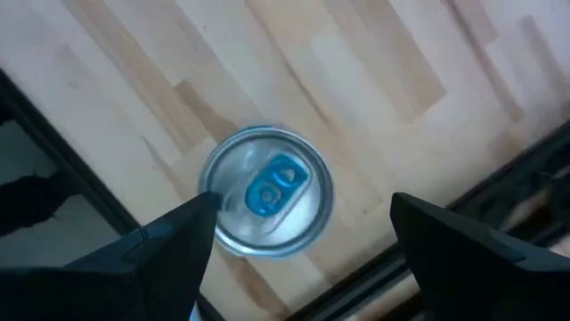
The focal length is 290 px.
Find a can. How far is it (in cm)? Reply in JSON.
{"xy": [265, 169], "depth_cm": 24.9}
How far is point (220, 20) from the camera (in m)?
0.228
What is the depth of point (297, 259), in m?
0.267
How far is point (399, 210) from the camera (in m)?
0.101
